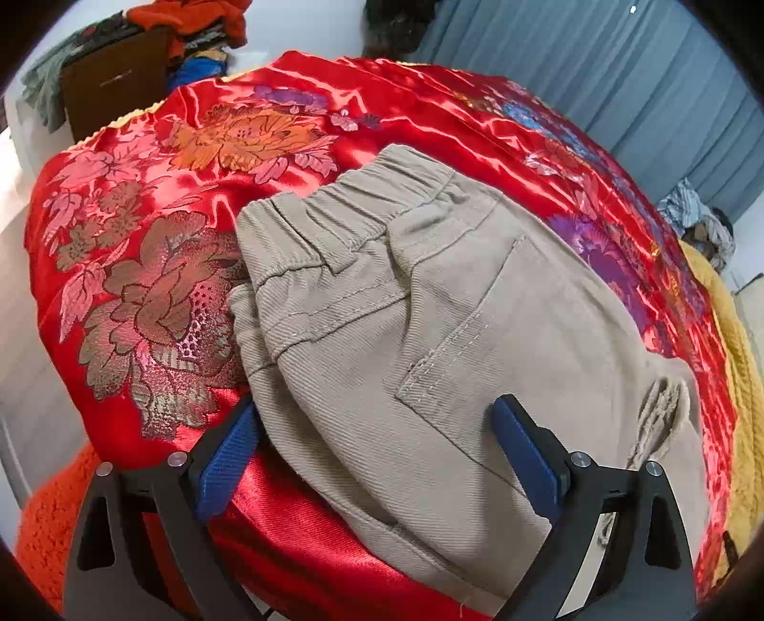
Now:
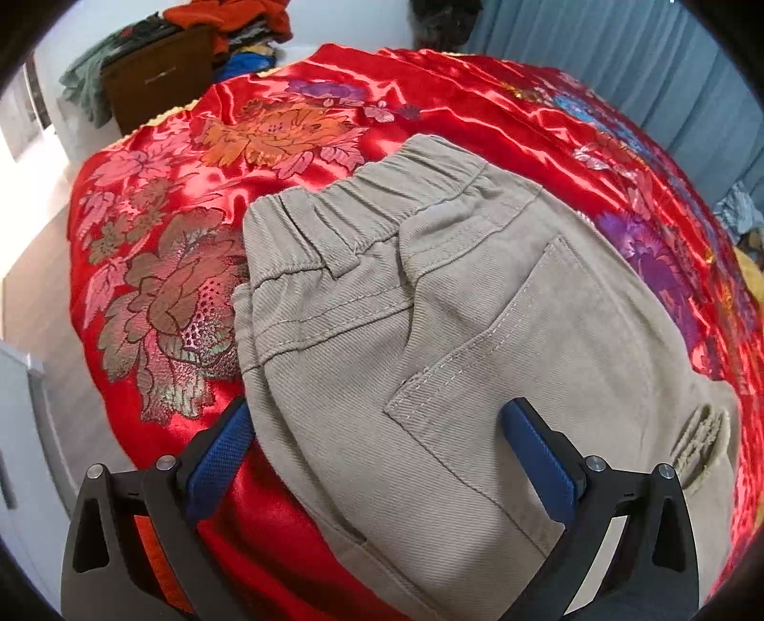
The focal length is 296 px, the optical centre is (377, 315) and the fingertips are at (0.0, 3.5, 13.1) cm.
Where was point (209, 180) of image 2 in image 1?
[183, 184]
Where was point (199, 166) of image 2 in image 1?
[170, 169]
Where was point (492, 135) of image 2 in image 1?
[449, 144]
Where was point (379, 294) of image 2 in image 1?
[378, 286]
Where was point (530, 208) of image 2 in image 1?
[495, 211]
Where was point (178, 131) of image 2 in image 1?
[142, 134]
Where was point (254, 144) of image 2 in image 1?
[227, 149]
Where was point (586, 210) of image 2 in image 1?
[538, 213]
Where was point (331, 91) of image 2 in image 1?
[295, 98]
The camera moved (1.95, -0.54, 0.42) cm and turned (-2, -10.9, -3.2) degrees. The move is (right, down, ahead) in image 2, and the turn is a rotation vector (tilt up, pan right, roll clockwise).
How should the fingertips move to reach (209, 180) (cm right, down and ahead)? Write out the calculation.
In image 1: (183, 184)
Lens distortion: too large to triangulate
Depth ≈ 14.1 cm
Right of the camera ≈ -9.9 cm
Down from the camera ≈ -8.0 cm
Offset = (right, down, depth) - fingertips = (-9.9, -8.0, 14.1) - (0.0, 3.5, 13.1) = (-9.9, -11.5, 1.0) cm
Between the fingers? no
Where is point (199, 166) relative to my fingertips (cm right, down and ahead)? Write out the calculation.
In image 1: (170, 169)
Lens distortion: too large to triangulate
Depth ≈ 14.8 cm
Right of the camera ≈ -11.5 cm
Down from the camera ≈ -9.7 cm
Offset = (right, down, depth) - fingertips = (-11.5, -9.7, 14.8) - (0.0, 3.5, 13.1) = (-11.5, -13.2, 1.7) cm
Between the fingers? no
